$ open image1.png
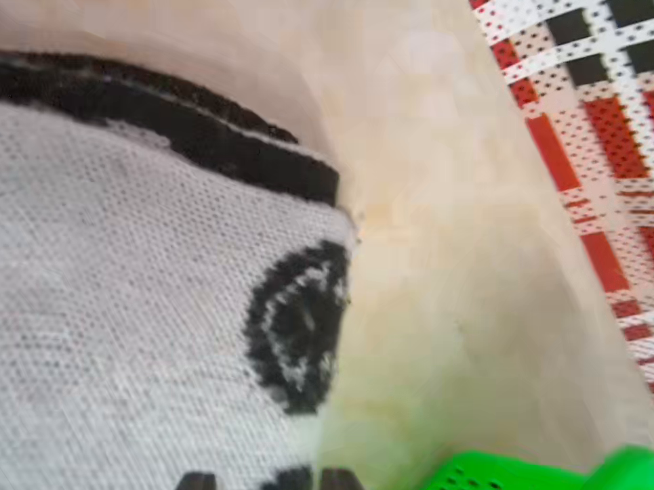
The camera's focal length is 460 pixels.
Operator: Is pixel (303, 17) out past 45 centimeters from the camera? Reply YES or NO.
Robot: NO
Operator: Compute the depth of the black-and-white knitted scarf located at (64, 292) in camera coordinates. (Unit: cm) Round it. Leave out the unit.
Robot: 12
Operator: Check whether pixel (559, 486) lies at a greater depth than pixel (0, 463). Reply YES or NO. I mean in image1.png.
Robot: YES
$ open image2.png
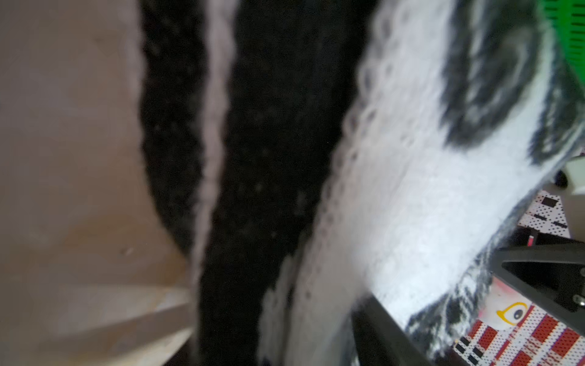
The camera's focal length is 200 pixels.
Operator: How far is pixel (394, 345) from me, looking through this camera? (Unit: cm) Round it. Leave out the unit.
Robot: 6
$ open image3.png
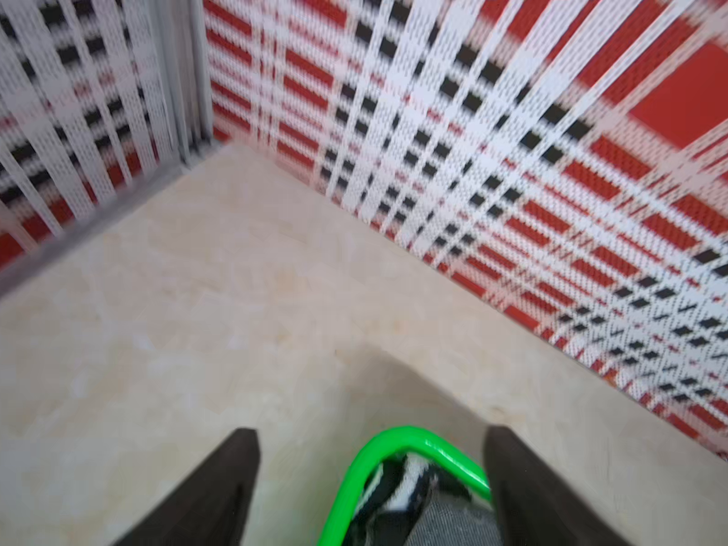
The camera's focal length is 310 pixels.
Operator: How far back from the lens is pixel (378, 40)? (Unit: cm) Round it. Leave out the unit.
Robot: 34
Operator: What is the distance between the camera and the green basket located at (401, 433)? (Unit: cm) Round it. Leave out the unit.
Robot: 28
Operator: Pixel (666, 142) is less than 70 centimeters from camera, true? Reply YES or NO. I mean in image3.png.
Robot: YES
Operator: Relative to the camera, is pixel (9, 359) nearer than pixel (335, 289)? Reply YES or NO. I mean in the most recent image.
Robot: YES
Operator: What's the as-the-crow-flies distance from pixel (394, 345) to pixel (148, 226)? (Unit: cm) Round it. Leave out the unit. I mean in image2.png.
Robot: 8
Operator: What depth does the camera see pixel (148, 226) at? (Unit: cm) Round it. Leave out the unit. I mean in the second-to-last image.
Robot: 6
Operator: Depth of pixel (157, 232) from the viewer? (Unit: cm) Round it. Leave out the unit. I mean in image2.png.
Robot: 6
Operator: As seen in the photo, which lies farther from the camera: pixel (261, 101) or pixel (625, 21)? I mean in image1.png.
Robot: pixel (625, 21)
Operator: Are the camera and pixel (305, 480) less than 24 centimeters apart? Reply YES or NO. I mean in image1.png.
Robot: YES
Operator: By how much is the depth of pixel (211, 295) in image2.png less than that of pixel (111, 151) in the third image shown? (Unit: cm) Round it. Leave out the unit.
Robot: 33
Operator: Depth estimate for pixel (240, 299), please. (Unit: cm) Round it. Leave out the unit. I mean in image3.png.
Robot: 39
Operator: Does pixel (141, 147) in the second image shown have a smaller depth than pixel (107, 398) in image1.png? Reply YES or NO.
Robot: YES
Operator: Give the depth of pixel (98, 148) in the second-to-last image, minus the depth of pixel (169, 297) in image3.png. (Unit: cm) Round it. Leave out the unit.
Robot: -31
